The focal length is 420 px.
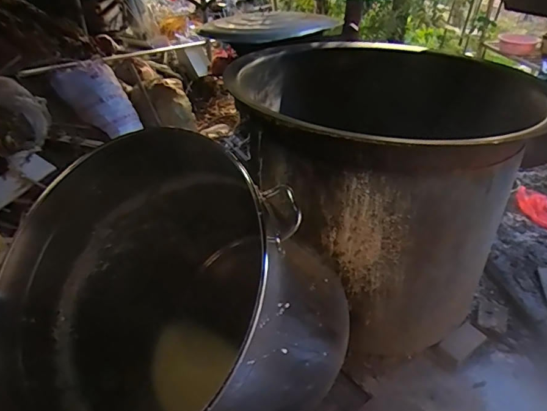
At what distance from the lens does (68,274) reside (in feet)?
3.812

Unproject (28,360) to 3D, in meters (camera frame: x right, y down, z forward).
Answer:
(-0.601, 0.381, 1.060)

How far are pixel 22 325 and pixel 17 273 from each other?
13.5 centimetres

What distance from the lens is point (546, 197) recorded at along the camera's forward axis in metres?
2.298

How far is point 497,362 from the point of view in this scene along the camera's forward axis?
165.1 cm

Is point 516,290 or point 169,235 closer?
point 169,235

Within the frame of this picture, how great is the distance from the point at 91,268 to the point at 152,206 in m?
0.245

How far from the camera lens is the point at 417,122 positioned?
76.85 inches

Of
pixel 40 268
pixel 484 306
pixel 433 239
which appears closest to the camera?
pixel 40 268

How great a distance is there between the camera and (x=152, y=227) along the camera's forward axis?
4.300ft

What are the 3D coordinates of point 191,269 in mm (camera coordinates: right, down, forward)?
(-298, 232, 1553)

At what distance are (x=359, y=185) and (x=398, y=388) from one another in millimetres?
804

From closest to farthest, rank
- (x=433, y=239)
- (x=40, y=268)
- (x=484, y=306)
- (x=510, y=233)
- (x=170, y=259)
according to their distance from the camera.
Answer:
(x=40, y=268) < (x=433, y=239) < (x=170, y=259) < (x=484, y=306) < (x=510, y=233)

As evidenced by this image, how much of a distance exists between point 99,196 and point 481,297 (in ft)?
5.391

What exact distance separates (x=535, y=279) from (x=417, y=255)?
0.887 meters

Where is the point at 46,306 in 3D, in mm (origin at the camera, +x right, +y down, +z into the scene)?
(-583, 259, 1103)

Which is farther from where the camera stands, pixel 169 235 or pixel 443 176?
pixel 169 235

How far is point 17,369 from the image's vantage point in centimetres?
102.9

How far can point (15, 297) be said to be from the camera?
1.037 meters

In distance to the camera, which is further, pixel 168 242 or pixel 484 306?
pixel 484 306

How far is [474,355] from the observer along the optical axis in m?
1.637

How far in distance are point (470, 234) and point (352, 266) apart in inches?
15.88

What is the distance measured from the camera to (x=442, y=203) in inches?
50.10
